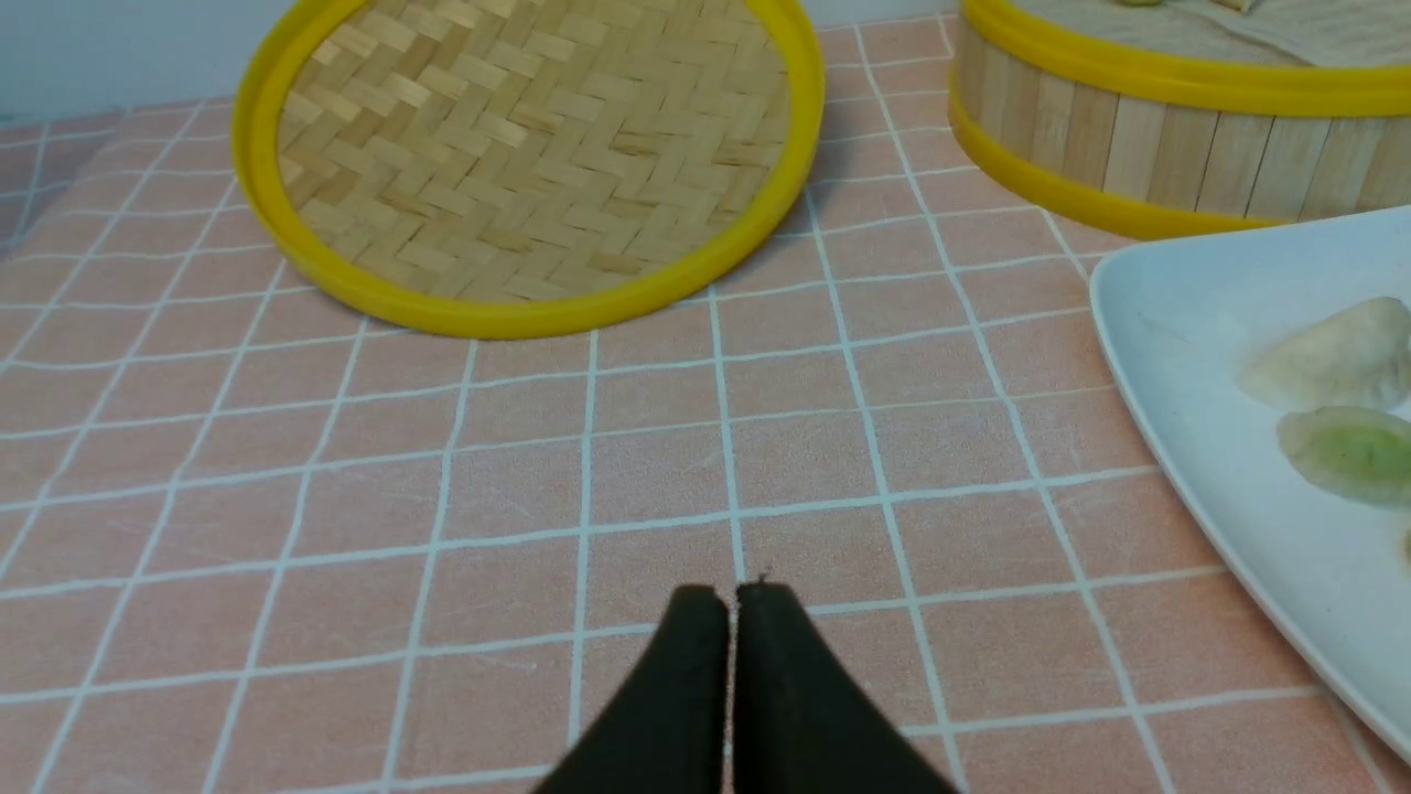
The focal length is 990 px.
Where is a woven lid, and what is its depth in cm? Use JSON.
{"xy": [531, 141], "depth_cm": 46.6}
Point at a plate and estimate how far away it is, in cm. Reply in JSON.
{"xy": [1203, 299], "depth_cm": 35.2}
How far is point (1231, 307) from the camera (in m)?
0.351
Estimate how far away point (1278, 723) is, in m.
0.246
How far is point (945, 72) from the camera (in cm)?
53.0
